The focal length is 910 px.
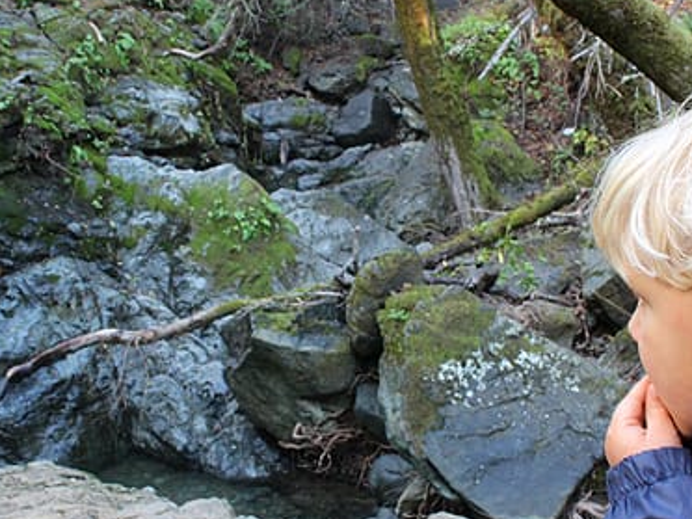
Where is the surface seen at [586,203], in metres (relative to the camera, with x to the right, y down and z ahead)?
(1.62, -0.38, 6.15)

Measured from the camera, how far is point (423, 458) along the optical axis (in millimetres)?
4903

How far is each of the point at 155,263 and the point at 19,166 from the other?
1395 mm

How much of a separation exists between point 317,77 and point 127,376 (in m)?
5.59

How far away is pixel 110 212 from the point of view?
24.9ft

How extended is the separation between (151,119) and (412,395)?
15.7 ft

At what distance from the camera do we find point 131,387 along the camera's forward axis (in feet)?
21.6

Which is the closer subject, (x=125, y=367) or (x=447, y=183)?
(x=125, y=367)

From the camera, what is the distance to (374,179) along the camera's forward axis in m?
9.49

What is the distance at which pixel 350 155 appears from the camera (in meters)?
10.2

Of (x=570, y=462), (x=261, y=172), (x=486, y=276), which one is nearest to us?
(x=570, y=462)

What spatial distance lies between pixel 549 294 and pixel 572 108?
12.6ft

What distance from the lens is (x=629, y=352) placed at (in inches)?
213

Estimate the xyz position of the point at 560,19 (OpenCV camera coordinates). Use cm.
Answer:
(176, -197, 745)

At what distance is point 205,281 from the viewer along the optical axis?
7272mm

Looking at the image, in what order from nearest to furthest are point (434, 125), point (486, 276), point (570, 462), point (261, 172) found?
1. point (570, 462)
2. point (486, 276)
3. point (434, 125)
4. point (261, 172)

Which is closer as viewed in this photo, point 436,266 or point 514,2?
point 436,266

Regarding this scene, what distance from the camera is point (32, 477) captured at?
3.61 metres

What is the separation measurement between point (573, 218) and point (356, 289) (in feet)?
5.59

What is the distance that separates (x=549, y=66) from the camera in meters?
9.38

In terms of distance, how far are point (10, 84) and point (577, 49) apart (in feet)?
15.7

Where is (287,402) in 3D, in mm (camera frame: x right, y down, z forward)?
(-378, 921, 5861)

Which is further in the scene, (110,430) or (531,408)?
(110,430)
